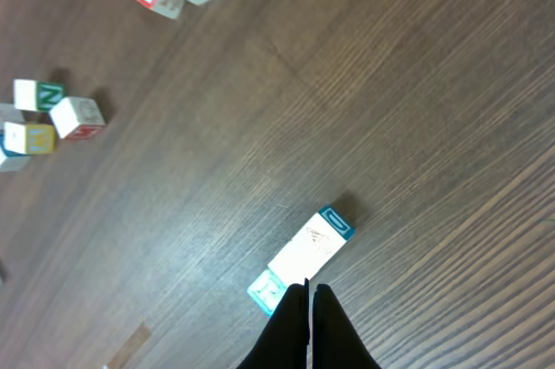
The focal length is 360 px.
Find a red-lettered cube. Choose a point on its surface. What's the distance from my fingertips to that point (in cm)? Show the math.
Where the fingertips would meet: pixel (309, 301), depth ~ 9.5 cm
Red-lettered cube: pixel (76, 116), depth ~ 33.3 cm
Forward = object depth - fingertip depth = 33.3 - 9.5 = 23.8 cm
Right of the fingertips ~ -21.8 cm
Down from the fingertips ~ -8.5 cm
Straight-line distance = sqrt(forward**2 + right**2 + down**2) = sqrt(23.8**2 + (-21.8)**2 + (-8.5)**2) = 33.4 cm
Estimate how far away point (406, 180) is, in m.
0.261
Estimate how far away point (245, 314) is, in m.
0.319
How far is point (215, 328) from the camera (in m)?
0.332
